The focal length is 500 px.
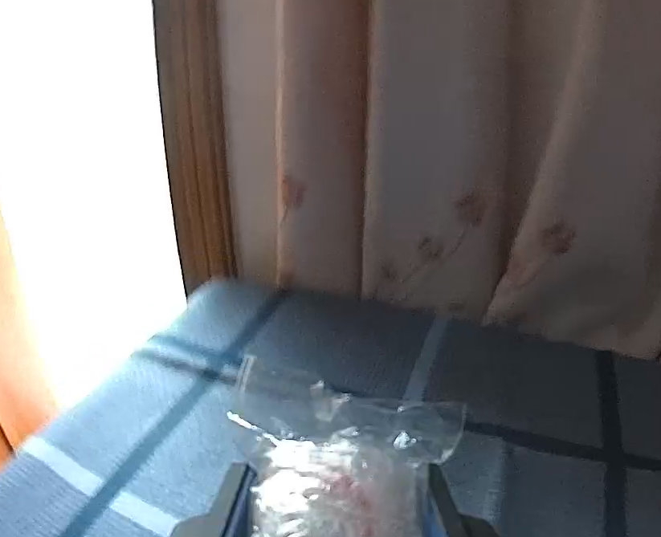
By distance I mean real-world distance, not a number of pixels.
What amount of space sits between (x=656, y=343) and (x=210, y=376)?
27.6 cm

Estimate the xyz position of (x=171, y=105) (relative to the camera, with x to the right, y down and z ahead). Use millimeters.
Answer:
(-124, -133, 363)

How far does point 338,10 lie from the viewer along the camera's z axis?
0.23 m

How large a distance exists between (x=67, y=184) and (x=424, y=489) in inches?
35.20

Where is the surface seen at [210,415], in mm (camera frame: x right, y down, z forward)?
(-58, 69, 223)

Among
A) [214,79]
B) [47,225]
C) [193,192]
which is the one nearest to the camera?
[214,79]

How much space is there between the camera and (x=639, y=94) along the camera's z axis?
194 mm

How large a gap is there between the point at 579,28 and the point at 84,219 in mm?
849

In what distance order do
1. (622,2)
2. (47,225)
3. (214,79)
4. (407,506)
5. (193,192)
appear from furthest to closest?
(47,225) → (193,192) → (214,79) → (622,2) → (407,506)

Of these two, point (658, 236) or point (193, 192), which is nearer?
point (658, 236)

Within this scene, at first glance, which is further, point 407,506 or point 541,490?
point 541,490

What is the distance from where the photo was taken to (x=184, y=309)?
310 mm

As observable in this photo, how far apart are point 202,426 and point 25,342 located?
1.08 m

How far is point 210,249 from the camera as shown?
40.4 centimetres

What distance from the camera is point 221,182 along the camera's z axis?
1.220 feet

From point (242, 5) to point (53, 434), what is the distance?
29.2cm

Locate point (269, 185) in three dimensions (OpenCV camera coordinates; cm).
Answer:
(-4.4, -6.1, 35.2)

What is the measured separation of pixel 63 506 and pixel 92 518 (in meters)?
0.02

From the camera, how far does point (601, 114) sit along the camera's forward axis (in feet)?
0.66

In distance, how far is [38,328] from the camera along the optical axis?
107.3 centimetres

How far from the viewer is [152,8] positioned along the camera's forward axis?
1.095 feet

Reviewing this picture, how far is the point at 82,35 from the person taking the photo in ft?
2.10

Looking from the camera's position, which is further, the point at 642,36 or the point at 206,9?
the point at 206,9
